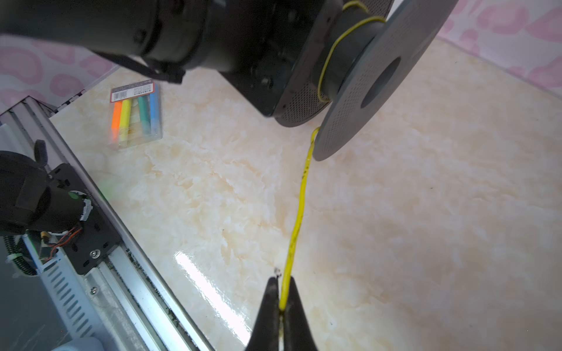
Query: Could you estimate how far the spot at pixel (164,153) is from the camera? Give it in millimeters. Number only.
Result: 378
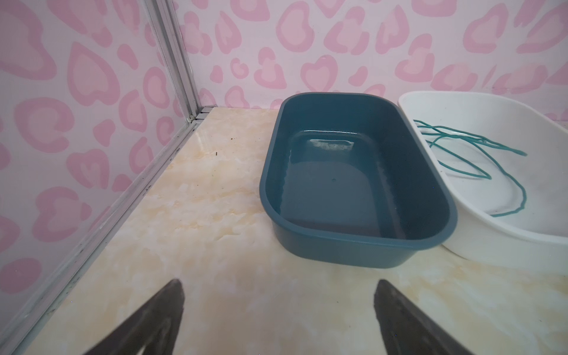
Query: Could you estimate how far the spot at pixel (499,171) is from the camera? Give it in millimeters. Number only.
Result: 269
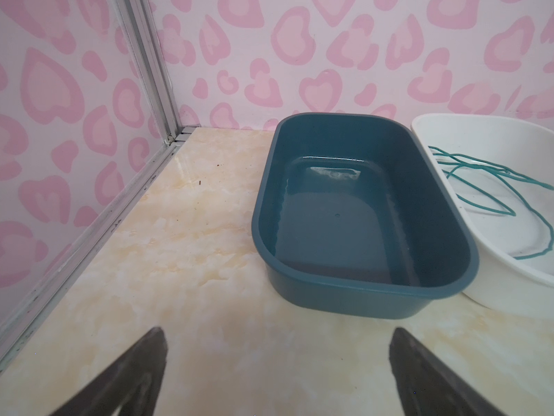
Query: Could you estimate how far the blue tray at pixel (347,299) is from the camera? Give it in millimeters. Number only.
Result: 165
